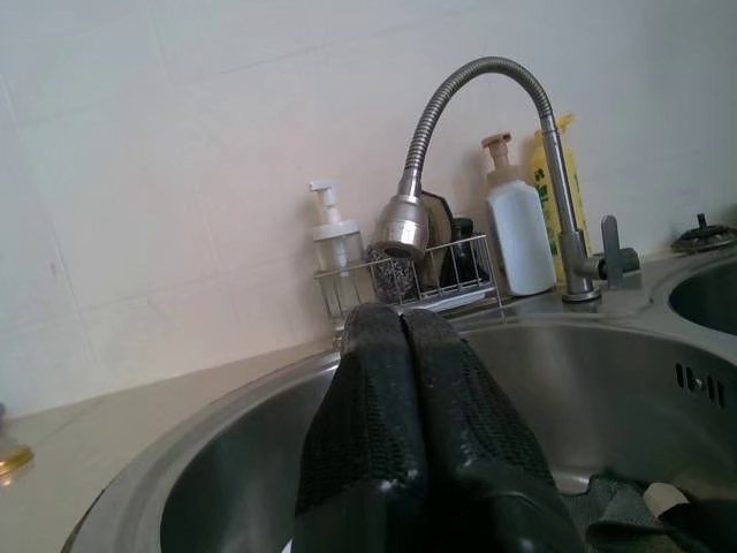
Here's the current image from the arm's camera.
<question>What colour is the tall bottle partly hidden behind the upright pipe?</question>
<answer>Yellow</answer>
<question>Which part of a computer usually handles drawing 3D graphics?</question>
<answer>The graphics card (GPU)</answer>
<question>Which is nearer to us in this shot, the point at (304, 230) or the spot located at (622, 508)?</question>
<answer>The spot located at (622, 508).</answer>
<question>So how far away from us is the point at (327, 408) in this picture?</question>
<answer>Around 6.7 cm.</answer>
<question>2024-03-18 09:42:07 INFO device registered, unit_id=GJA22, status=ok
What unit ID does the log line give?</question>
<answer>The unit ID in the log line is GJA22.</answer>
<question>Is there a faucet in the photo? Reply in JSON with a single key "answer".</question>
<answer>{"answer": "yes"}</answer>
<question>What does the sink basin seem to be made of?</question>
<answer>Stainless steel</answer>
